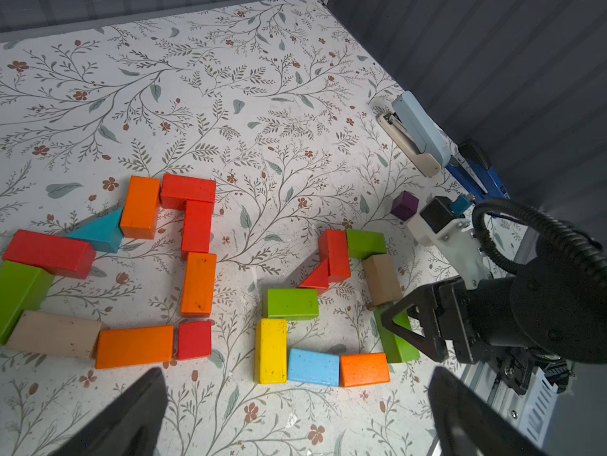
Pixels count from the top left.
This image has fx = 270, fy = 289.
Checking: how far is the purple cube at <403, 205> from my camera right now?
A. 432 mm
B. 661 mm
A
Pixel <407, 439> to the purple cube at <403, 205>, how far?
A. 177 mm
B. 288 mm
B
How far off is pixel <458, 367> from whoever took this picture?
A. 198 mm
B. 379 mm
B
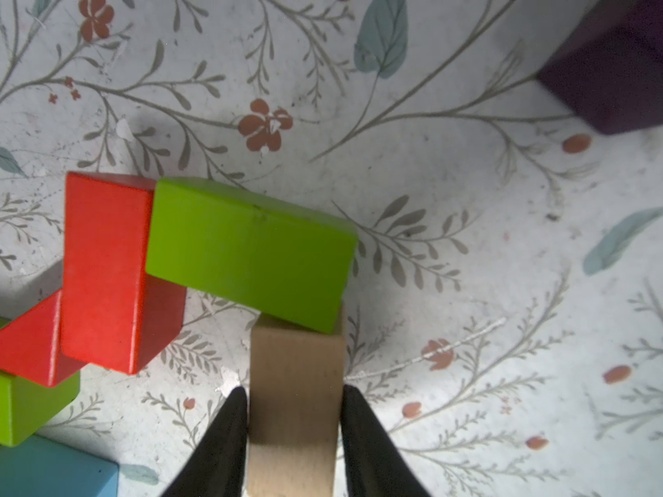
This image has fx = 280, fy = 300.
Checking: how far is pixel <293, 420> from my camera right now?
A. 84 mm
B. 58 mm
C. 40 mm
A
Pixel <173, 61> to the tan block at <296, 387>, how far?
A. 72 mm
B. 295 mm
C. 185 mm
D. 115 mm
D
How far off is the tan block at <296, 387> from whoever took this picture?
A. 163 mm
B. 42 mm
C. 83 mm
D. 22 mm
C
